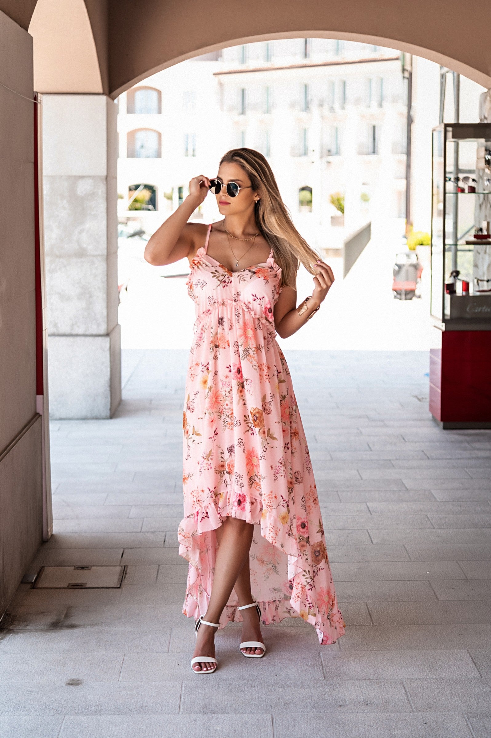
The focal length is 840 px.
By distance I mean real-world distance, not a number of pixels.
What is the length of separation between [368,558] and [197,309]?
171cm

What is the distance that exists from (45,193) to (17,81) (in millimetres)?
3230

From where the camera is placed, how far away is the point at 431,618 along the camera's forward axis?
349cm

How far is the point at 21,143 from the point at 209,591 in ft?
7.19

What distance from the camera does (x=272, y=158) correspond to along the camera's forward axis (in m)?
51.9

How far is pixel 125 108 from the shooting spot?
51.9 m

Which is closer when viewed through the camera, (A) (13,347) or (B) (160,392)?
(A) (13,347)

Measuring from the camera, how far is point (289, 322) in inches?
126

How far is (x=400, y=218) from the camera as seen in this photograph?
4959 centimetres

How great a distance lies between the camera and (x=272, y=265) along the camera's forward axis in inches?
122

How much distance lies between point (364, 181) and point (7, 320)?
4868cm

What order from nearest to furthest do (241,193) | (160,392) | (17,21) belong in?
(241,193) → (17,21) → (160,392)

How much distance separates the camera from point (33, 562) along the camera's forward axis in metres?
4.09

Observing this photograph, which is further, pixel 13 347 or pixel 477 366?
pixel 477 366

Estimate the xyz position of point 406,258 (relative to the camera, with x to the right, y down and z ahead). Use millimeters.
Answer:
(3036, -2084, 15852)

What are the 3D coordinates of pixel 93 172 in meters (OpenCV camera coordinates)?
(-1.25, -1.62, 6.95)

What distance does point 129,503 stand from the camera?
16.3ft

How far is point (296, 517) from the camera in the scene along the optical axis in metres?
3.10

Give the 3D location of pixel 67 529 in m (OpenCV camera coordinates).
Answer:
(-0.96, 0.87, 4.56)

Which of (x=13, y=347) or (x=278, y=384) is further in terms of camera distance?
(x=13, y=347)

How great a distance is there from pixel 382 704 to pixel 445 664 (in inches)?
15.1

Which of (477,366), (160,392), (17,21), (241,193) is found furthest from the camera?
(160,392)

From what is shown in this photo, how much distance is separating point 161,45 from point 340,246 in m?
18.3
